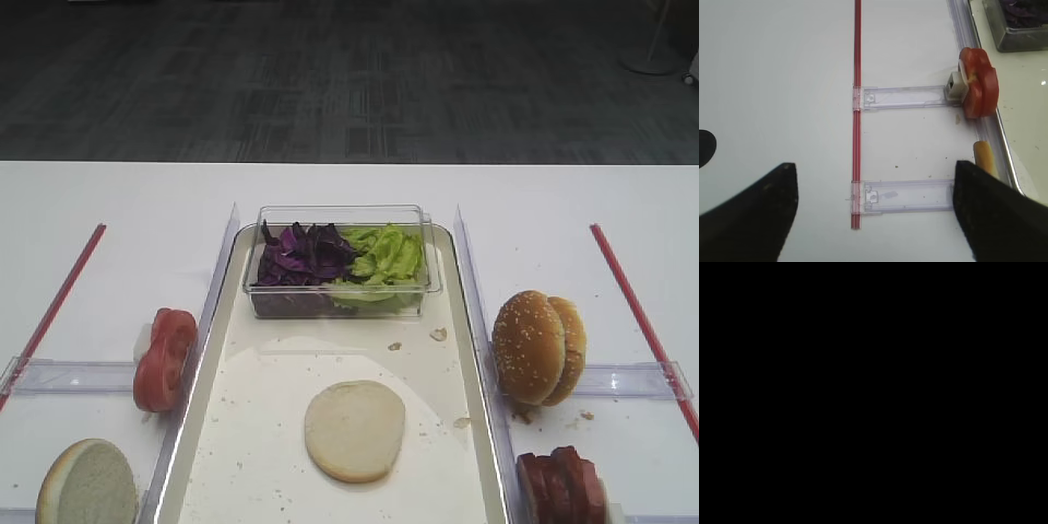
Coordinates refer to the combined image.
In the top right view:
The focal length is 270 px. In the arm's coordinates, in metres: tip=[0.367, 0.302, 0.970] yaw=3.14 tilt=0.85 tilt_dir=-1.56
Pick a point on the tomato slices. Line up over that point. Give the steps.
Tomato slices: pixel (980, 90)
Going straight down, the gripper lands at: (877, 226)
Offset right in the image ≈ 0.123 m
Offset up in the image ≈ 0.141 m
Image right, in the arm's axes = (cos(yaw), sin(yaw)) = (cos(3.14), sin(3.14)) = (-1.000, 0.002)
Image up, in the arm's axes = (-sin(yaw), cos(yaw)) = (-0.002, -1.000)
Move = offset right × image right + offset up × image up = 0.123 × (-1.000, 0.002) + 0.141 × (-0.002, -1.000) = (-0.123, -0.141) m
New position = tip + move = (0.367, 0.302) + (-0.123, -0.141) = (0.244, 0.161) m
Length of the move = √((-0.123)² + (-0.141)²) = 0.187 m
Already lined up (within 0.02 m)? 0.187 ≥ 0.02, so no
